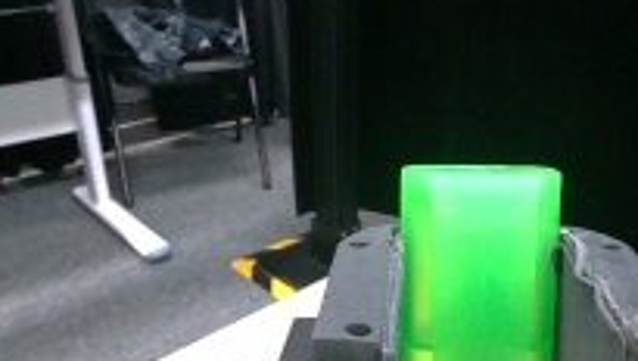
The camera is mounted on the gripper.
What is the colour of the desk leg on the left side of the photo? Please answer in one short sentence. The desk leg is white.
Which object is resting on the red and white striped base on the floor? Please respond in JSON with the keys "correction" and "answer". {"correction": "The striped base on the floor is yellow and black, not red and white.", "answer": "A dark upright post stands on it."}
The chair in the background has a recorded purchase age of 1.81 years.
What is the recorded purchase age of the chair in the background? 1.81 years
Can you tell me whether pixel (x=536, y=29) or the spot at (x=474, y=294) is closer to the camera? The spot at (x=474, y=294).
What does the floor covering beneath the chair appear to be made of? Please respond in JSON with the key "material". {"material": "carpet"}
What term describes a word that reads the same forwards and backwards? A palindrome
